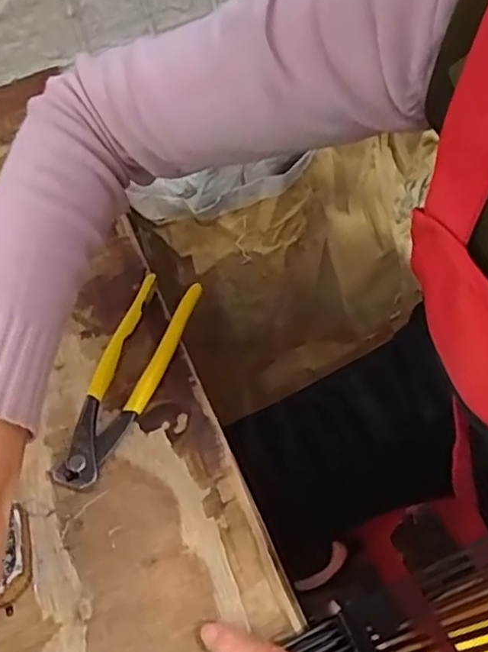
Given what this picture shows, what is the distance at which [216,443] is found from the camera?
1.280 feet

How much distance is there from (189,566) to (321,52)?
0.284 meters

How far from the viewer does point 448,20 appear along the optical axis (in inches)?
9.23

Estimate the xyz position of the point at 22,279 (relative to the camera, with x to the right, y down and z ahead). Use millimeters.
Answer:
(-122, -25, 329)

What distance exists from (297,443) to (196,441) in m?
0.125

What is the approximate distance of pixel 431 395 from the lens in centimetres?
48.6

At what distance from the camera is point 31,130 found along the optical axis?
0.356 metres

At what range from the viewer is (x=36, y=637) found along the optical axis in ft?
1.107

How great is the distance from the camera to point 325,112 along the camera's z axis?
0.993ft

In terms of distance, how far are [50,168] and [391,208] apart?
16.76 inches

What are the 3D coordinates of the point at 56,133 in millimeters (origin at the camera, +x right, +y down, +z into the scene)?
(-110, -113, 350)

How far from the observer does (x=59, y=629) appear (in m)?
0.340

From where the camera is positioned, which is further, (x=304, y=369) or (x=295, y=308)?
(x=304, y=369)

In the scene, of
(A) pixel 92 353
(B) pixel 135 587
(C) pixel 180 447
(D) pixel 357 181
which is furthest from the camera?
(D) pixel 357 181

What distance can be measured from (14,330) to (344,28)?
0.219 m

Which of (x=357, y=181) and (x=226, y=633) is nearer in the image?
(x=226, y=633)

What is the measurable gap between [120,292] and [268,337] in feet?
0.791

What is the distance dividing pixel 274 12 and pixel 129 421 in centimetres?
26.0

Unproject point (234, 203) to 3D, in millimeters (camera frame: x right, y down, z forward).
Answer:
(-9, -115, 563)

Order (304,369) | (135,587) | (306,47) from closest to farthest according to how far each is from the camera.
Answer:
(306,47), (135,587), (304,369)

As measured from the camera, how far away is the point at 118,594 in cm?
34.9

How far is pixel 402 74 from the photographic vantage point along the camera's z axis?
26.3cm

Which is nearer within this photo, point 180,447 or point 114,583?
point 114,583
